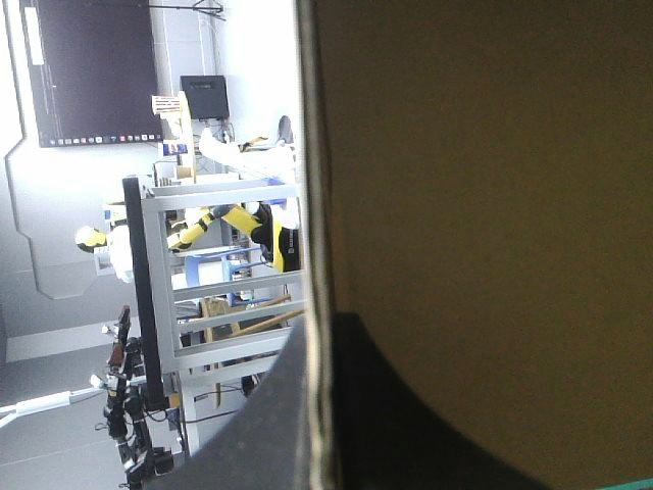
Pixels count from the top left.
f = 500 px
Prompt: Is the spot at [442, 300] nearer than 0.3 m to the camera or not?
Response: Yep

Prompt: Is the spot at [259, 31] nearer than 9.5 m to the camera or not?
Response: Yep

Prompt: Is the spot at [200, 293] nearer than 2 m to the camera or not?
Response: Nope

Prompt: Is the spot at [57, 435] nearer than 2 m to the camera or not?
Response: Nope

